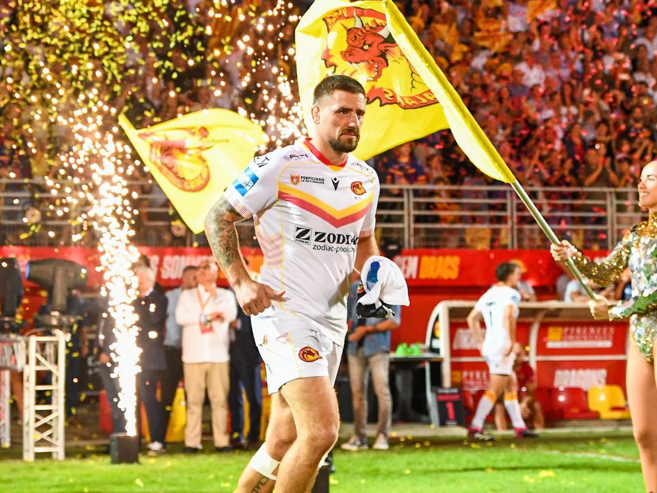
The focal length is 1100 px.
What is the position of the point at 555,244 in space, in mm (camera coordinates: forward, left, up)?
(6997, -1427, 15)

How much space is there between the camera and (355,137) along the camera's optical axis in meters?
5.79

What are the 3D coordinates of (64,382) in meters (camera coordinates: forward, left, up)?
(13.63, 3.28, -1.69)

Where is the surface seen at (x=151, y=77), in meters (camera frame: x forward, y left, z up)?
(17.47, 2.81, 2.68)

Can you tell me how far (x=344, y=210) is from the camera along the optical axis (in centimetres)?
584

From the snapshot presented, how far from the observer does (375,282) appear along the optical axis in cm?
570

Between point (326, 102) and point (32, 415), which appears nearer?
point (326, 102)

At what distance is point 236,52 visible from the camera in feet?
60.2

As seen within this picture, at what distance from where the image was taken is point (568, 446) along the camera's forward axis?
547 inches

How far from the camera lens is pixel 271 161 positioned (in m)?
5.73

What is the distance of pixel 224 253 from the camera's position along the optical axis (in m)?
5.64

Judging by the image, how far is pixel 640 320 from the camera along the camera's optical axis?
22.5 feet

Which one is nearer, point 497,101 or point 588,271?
point 588,271

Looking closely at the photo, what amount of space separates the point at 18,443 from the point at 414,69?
28.7 feet

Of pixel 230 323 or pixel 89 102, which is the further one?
pixel 89 102

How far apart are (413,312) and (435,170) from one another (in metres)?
2.73

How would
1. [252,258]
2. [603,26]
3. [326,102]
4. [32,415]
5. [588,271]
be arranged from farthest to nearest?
[603,26]
[252,258]
[32,415]
[588,271]
[326,102]

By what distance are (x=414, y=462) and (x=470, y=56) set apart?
9.90 metres

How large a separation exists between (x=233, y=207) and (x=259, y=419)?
822 cm

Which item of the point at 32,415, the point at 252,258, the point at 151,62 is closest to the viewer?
the point at 32,415

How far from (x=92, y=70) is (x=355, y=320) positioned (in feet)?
22.4

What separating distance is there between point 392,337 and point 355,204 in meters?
11.1

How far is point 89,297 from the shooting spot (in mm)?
14699
